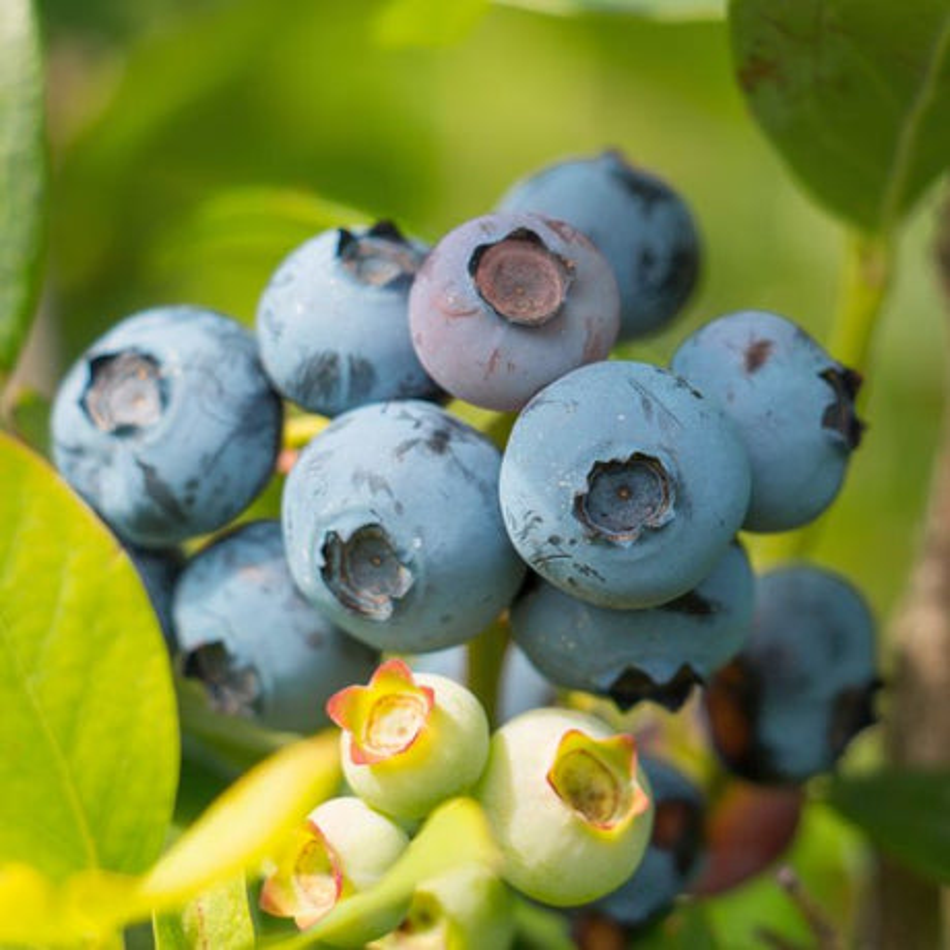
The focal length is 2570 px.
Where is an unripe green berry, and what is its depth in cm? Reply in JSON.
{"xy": [566, 806], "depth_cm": 15.9}
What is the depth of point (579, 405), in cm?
15.9
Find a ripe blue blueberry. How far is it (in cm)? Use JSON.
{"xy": [622, 484], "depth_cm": 16.0}
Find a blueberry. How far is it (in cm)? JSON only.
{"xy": [401, 527], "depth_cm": 16.4}
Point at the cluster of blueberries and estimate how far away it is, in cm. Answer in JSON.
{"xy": [473, 507], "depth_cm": 16.5}
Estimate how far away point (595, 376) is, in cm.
16.0
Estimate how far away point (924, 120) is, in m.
0.203
